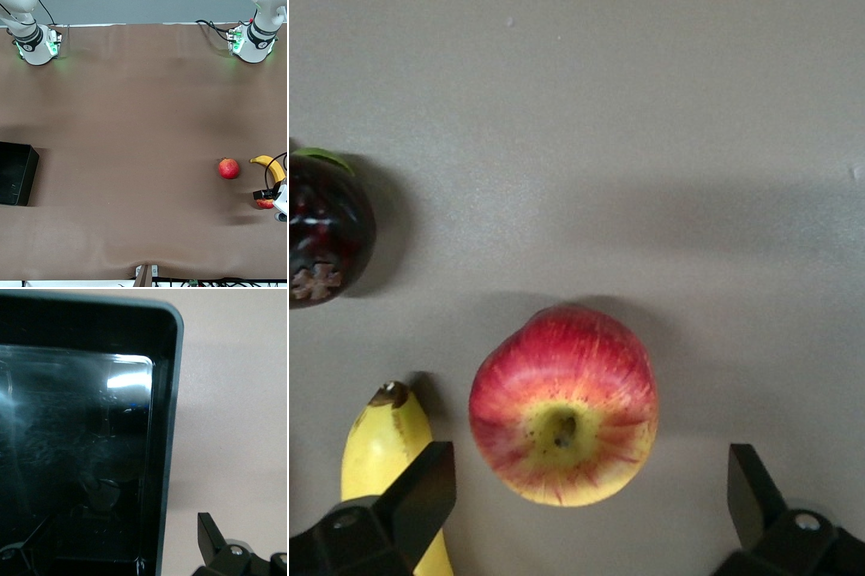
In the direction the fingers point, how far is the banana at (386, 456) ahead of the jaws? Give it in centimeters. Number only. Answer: 2.7
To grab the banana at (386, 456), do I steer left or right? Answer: left
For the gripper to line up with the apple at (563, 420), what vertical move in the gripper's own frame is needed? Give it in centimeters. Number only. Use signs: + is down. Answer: -1.8
